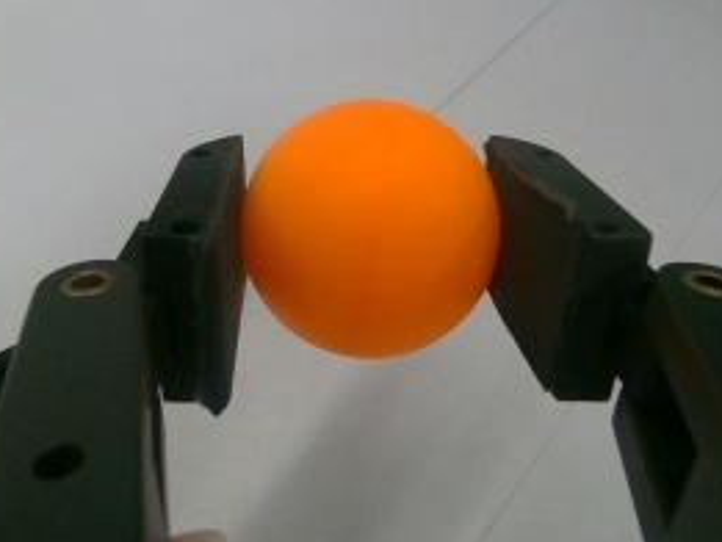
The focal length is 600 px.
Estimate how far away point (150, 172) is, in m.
0.20
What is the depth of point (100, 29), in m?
0.24
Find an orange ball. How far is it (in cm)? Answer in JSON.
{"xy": [369, 217], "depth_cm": 8.7}
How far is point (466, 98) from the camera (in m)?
0.22
